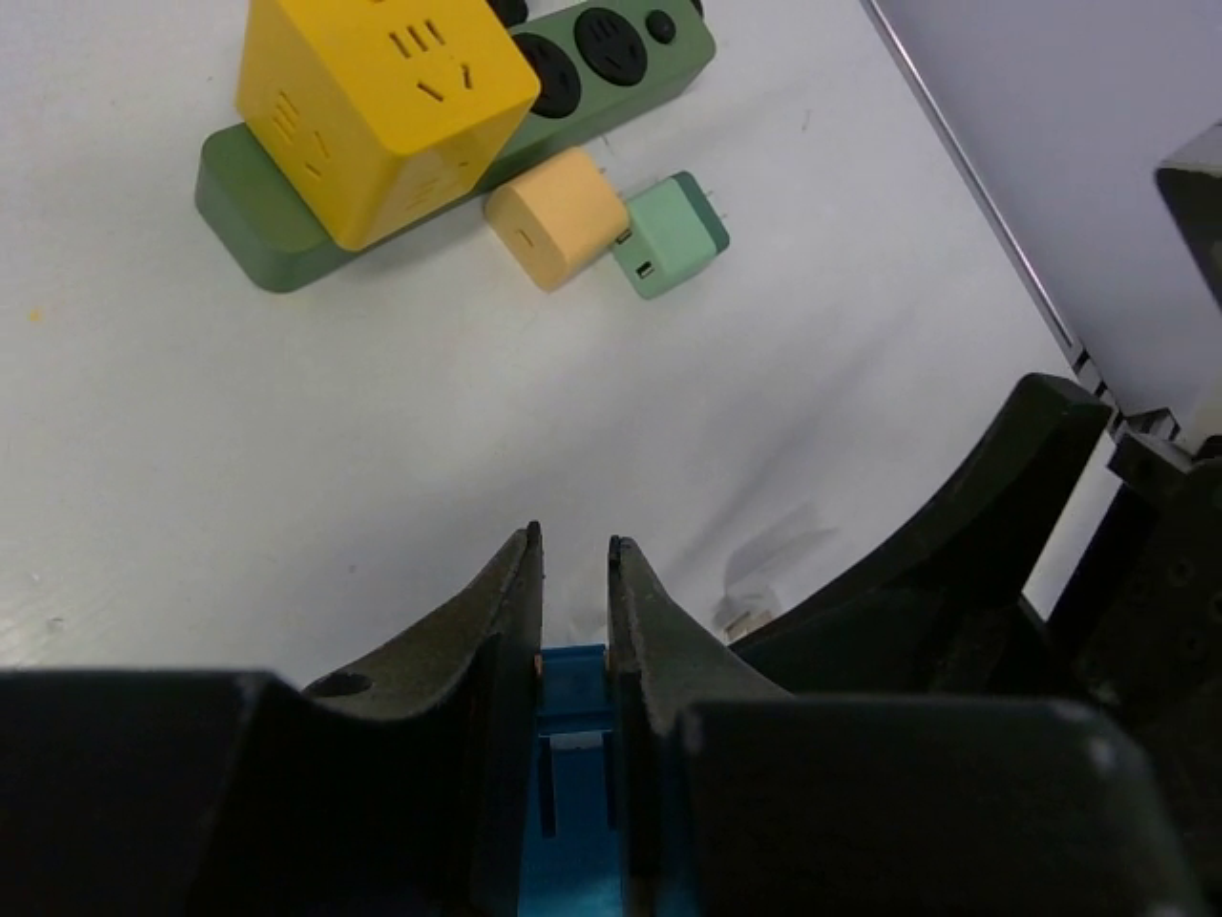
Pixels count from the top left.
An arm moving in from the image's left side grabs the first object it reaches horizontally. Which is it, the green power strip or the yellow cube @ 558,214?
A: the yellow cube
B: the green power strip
B
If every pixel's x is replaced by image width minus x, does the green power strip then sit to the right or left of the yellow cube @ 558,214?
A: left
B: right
B
